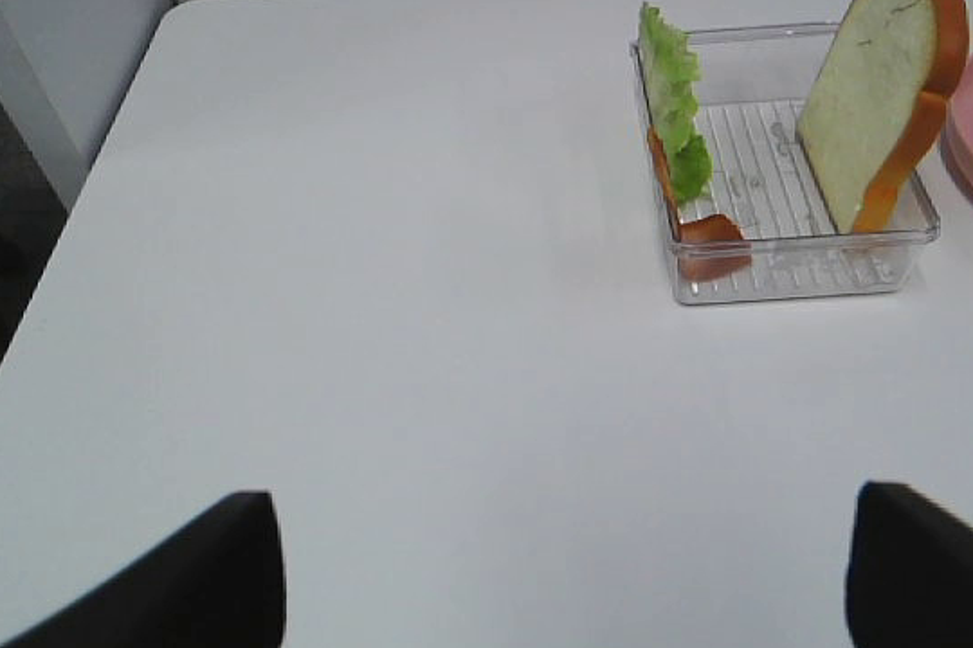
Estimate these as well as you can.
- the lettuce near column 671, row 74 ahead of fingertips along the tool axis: 15.5 inches
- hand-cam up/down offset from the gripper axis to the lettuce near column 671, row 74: 0.9 inches up
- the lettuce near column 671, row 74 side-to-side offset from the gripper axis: 2.5 inches right
